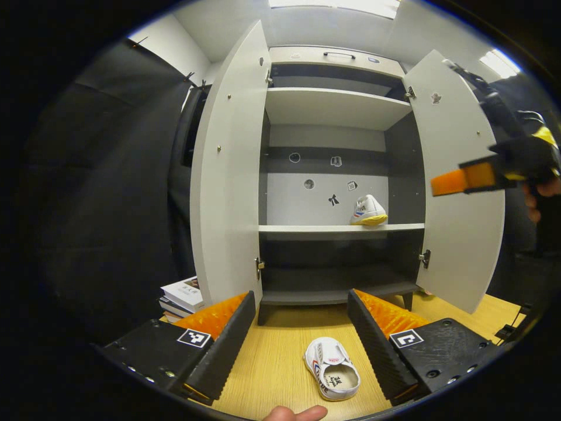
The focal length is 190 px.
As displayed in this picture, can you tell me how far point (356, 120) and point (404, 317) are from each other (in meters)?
0.69

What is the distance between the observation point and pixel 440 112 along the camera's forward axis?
26.1 cm

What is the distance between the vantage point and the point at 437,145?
1.021ft

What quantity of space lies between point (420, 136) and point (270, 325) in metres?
0.74

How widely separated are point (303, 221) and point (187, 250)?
62.1 centimetres

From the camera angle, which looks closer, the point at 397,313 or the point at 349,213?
the point at 397,313

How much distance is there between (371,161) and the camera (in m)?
0.64

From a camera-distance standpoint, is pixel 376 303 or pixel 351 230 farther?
pixel 351 230

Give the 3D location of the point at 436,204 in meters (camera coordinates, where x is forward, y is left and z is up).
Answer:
(0.340, -0.380, 0.017)

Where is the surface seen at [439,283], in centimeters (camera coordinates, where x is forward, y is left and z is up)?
(29.6, -37.6, -20.5)

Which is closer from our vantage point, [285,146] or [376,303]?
[376,303]

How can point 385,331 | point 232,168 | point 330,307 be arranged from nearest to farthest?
1. point 385,331
2. point 232,168
3. point 330,307

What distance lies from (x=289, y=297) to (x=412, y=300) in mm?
389

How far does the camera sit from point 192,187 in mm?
188

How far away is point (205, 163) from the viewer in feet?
0.63

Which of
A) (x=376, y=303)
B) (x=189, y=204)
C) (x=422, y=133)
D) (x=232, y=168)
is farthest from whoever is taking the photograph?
(x=189, y=204)

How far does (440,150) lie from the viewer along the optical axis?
30.2 centimetres

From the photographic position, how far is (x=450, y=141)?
0.852ft

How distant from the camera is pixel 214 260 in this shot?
213 mm

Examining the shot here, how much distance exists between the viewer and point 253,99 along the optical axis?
33.7cm

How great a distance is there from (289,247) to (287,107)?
54.0 centimetres

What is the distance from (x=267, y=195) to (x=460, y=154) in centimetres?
62.4

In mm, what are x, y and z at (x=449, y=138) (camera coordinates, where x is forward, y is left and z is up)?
(260, -373, 192)
